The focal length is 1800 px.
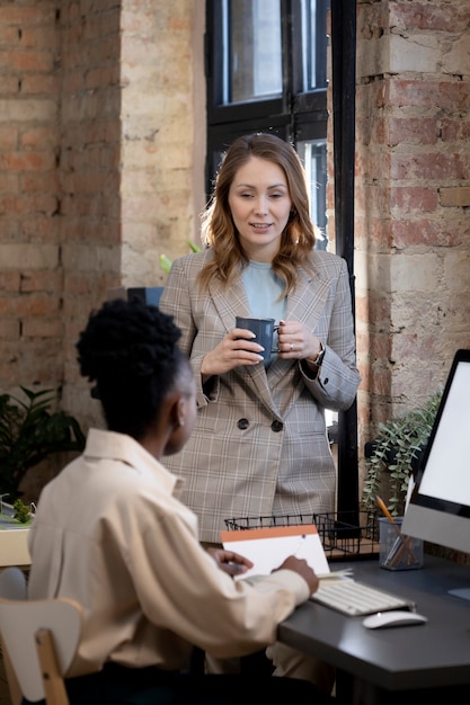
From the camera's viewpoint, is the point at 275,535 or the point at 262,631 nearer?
the point at 262,631

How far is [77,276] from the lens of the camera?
720 centimetres

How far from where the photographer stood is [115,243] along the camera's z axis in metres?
6.64

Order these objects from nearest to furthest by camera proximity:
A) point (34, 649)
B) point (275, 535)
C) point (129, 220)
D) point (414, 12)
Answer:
point (34, 649), point (275, 535), point (414, 12), point (129, 220)

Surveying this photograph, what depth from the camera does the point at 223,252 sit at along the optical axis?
4212 mm

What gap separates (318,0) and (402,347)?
1719mm

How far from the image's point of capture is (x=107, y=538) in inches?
111

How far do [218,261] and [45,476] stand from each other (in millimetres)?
3371

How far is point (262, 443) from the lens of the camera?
4081mm

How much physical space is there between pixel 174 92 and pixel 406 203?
7.53 ft

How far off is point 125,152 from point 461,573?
3255mm

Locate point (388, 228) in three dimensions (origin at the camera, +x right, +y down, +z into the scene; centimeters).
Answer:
(39, -31, 455)

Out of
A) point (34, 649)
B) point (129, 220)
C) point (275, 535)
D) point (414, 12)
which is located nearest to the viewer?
point (34, 649)

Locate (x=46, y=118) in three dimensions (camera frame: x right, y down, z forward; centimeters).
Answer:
(-76, -95, 730)

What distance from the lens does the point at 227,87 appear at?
6659 mm

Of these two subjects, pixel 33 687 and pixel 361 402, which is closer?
pixel 33 687

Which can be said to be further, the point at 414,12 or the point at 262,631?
the point at 414,12

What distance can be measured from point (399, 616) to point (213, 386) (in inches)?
48.5

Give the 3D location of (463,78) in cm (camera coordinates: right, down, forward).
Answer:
(58, -70, 460)

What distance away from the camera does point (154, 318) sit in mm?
3002

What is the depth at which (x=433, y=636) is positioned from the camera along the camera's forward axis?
294 centimetres

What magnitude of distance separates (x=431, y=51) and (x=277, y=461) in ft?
3.89

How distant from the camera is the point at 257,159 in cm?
416
